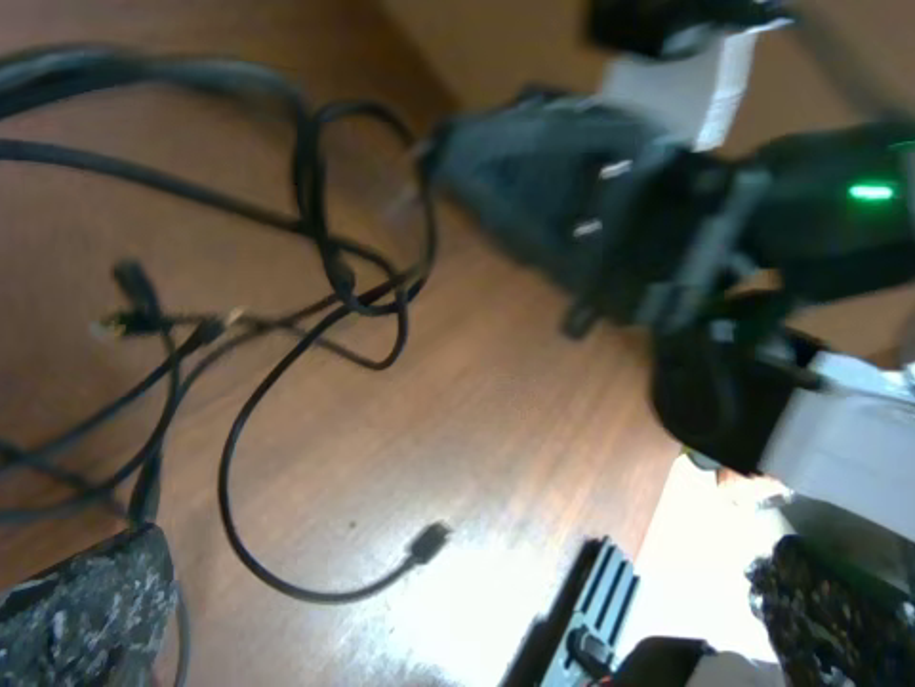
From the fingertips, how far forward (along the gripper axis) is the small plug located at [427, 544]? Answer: Approx. 31.3 cm.
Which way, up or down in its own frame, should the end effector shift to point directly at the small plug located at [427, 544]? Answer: Down.
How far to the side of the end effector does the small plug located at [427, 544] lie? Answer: 4.4 cm to the left.
